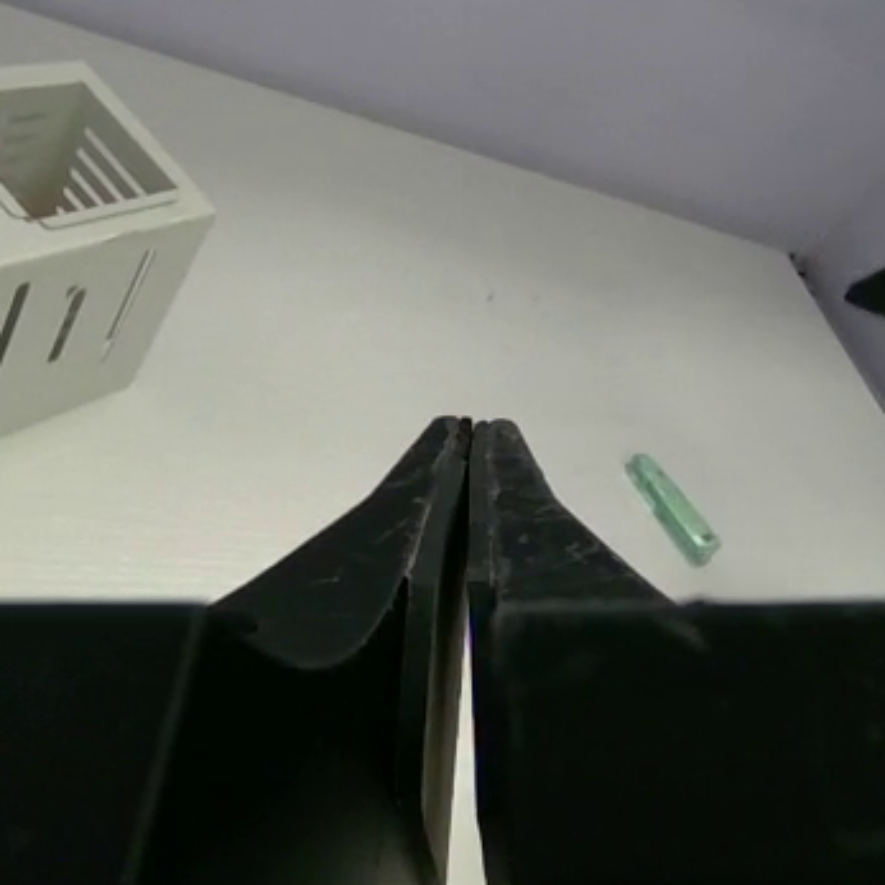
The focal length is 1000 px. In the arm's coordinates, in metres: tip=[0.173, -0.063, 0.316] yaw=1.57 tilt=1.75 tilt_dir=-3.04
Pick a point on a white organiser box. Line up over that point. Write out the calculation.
White organiser box: pixel (39, 228)
Going straight down, the gripper lands: below the image
Error right in the image ~ -0.099 m
Error up in the image ~ 0.219 m
Image right, in the arm's axes = (cos(yaw), sin(yaw)) = (cos(1.57), sin(1.57)) = (0.001, 1.000)
Image up, in the arm's axes = (-sin(yaw), cos(yaw)) = (-1.000, 0.001)
Move = error right * image right + error up * image up = -0.099 * (0.001, 1.000) + 0.219 * (-1.000, 0.001) = (-0.219, -0.099) m
Target = tip + move = (0.173, -0.063) + (-0.219, -0.099) = (-0.046, -0.162) m
Distance to move = sqrt((-0.219)**2 + (-0.099)**2) = 0.240 m
Lined up already (within 0.02 m)? 0.240 >= 0.02, so no
